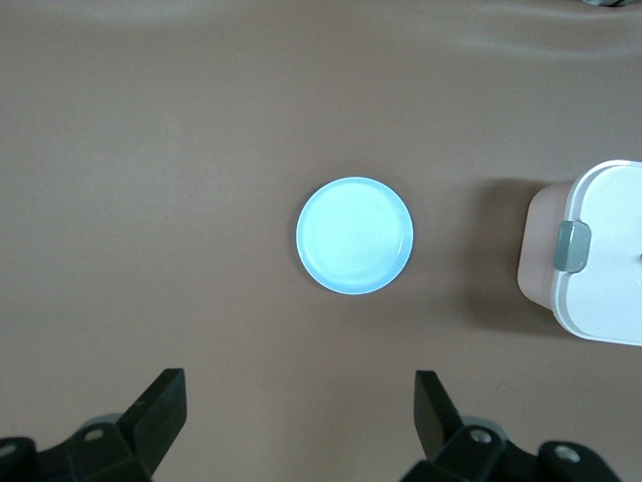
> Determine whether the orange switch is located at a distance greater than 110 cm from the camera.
I don't see the orange switch anywhere in the frame.
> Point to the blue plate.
(353, 236)
